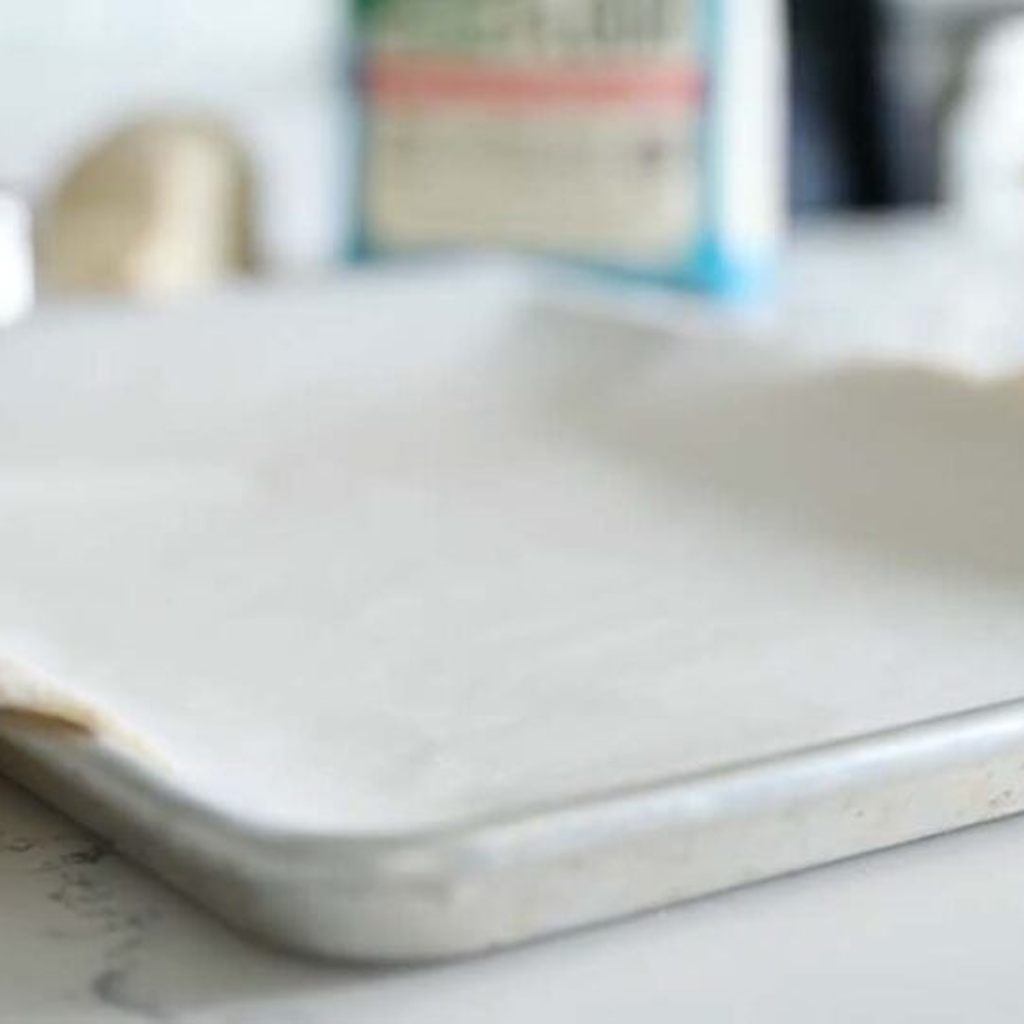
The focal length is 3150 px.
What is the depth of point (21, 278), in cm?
130.1
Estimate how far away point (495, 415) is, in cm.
108.1
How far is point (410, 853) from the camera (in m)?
0.666
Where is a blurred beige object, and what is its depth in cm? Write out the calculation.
Position in the image: (153, 212)
Edge pixels: (44, 257), (246, 172)
Apparent size = sqrt((246 - 44)^2 + (257 - 172)^2) = 219 px
True size: about 9.1 cm
Depth = focal length * true size / apparent size = 3150 * 9.1 / 219 = 130.9 cm
